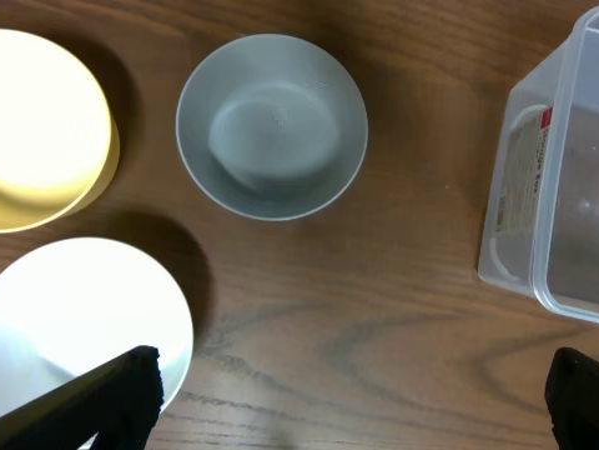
- If an object at the centre and the yellow bowl located at x=30, y=125 were listed from right to left, would the yellow bowl located at x=30, y=125 be listed before or after the centre object?
= after
- Of the two upright gridlines in a rule-of-thirds overlay, which one, left or right, is more distant from the white bowl located at x=84, y=301?
= right
